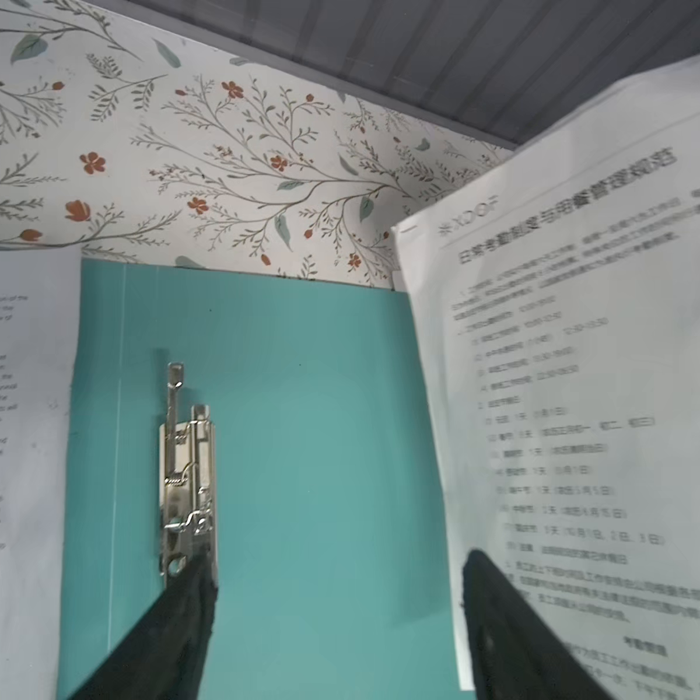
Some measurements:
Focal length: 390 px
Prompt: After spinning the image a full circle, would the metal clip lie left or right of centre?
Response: Left

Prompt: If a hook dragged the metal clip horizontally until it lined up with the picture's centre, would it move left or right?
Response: Right

